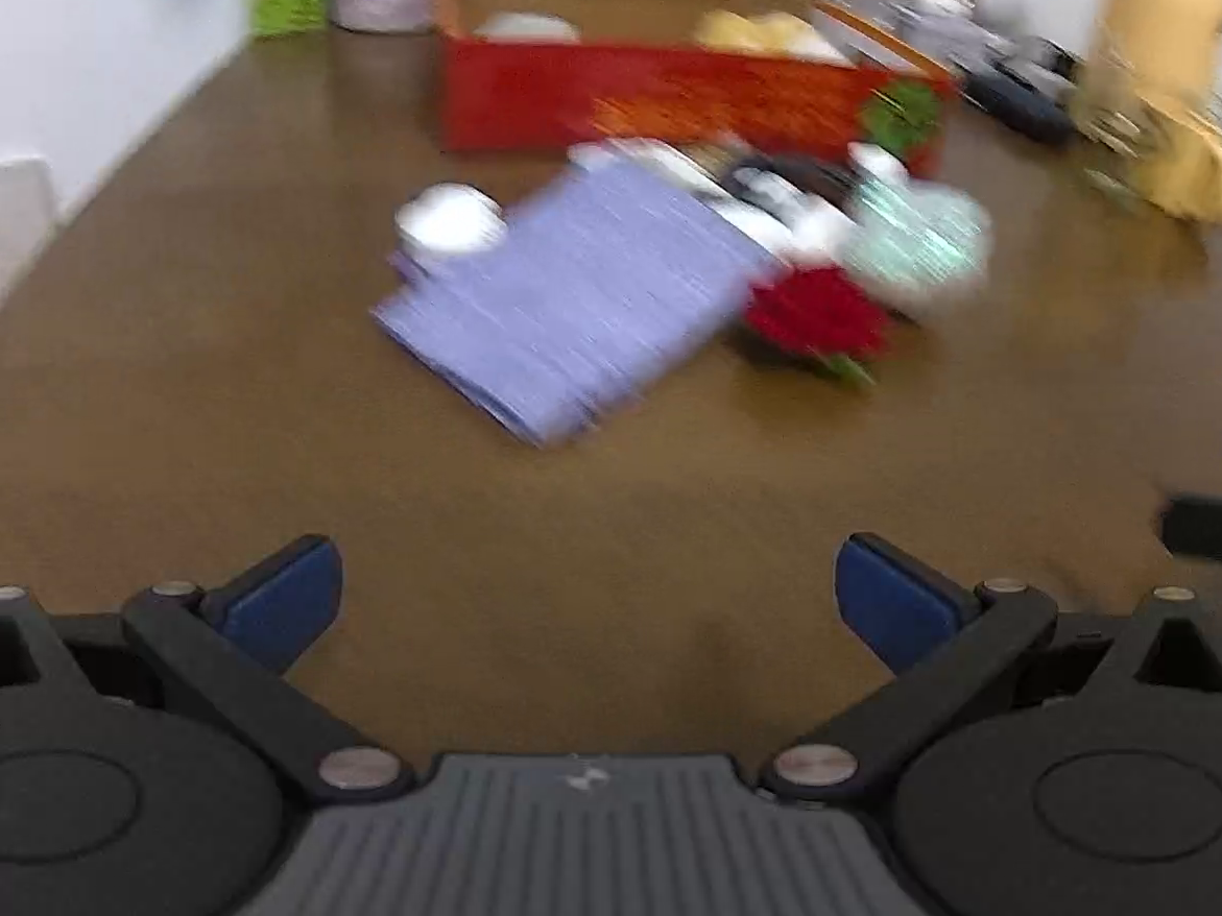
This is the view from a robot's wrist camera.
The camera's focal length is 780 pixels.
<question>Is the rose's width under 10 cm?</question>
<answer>Yes.</answer>
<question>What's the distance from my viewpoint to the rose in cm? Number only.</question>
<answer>28.2</answer>
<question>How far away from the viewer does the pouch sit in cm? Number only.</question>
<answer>30.2</answer>
